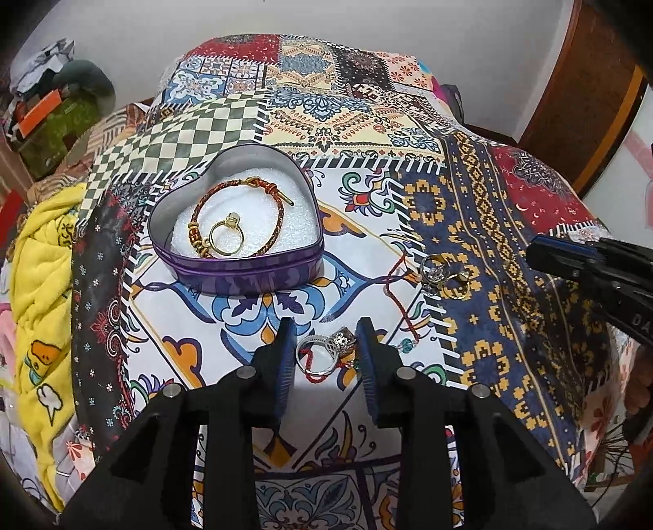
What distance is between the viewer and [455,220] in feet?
0.646

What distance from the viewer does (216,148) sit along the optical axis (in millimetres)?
189

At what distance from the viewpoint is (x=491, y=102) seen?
127.6cm

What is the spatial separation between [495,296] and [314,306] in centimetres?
13.0

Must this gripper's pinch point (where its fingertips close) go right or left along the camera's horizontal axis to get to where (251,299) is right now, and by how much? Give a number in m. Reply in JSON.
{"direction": "left", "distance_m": 0.041}

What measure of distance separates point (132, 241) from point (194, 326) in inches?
3.79

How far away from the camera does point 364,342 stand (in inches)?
3.86

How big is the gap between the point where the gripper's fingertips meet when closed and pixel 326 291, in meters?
0.021

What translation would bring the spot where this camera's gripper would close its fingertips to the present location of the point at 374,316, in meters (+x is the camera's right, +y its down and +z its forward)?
(0.026, -0.005, 0.006)

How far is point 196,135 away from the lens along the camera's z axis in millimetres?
185

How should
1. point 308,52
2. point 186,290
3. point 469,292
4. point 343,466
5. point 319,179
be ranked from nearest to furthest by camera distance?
point 343,466 < point 186,290 < point 469,292 < point 319,179 < point 308,52

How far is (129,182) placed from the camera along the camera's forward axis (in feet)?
0.516

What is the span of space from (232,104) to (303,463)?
0.283 metres

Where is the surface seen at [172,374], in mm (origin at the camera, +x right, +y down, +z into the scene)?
(-81, 59, 103)

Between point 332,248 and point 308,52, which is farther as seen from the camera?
point 308,52

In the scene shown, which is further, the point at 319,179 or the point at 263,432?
the point at 319,179

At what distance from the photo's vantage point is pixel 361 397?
0.104 m

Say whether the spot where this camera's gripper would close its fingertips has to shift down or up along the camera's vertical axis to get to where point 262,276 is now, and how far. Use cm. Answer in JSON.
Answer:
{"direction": "up", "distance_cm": 2.8}

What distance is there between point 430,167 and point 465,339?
0.487 feet

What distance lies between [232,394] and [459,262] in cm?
16.7

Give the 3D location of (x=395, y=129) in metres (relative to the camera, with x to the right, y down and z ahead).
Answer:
(0.069, -0.136, 0.224)

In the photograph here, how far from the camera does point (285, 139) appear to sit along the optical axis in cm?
19.5

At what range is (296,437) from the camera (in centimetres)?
9.0

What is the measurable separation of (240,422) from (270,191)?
0.127 metres

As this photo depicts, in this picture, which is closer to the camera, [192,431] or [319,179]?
[192,431]

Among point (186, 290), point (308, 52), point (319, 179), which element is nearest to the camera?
point (186, 290)

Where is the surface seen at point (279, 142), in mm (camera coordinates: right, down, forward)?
(-41, -102, 193)
